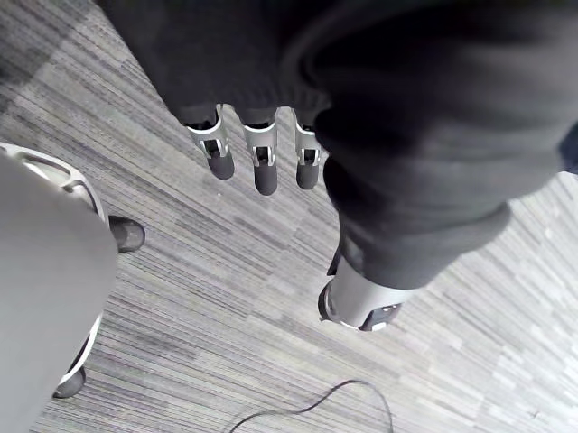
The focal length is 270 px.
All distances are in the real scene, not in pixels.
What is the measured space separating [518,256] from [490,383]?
47.6 centimetres

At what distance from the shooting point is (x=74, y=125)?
0.460 m

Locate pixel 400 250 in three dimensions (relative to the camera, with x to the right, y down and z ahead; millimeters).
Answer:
(27, 6, 71)

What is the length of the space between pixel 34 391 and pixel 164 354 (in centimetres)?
45.5

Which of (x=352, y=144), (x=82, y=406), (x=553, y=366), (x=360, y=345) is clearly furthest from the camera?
(x=553, y=366)

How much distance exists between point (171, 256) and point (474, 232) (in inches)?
22.37

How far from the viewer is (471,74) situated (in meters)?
0.038

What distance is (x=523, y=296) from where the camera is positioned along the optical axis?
105.6 centimetres

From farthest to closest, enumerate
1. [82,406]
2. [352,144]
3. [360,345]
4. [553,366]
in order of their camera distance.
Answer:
1. [553,366]
2. [360,345]
3. [82,406]
4. [352,144]

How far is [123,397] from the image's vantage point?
0.534m

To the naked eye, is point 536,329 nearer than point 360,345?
No

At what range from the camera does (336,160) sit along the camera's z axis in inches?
2.45

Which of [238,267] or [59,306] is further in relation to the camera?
[238,267]

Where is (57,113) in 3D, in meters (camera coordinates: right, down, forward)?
(-0.396, -0.188, 0.449)

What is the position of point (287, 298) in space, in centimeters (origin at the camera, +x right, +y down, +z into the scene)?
(-2.3, 17.0, 65.1)

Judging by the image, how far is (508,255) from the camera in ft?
3.316

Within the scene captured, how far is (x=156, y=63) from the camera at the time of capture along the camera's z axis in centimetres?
6.1

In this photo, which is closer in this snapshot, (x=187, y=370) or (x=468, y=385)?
(x=187, y=370)

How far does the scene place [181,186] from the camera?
53.8 cm

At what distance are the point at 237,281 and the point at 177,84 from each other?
566 millimetres

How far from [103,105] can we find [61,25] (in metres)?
0.138

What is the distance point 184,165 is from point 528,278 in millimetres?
1279

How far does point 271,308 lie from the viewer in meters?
0.637
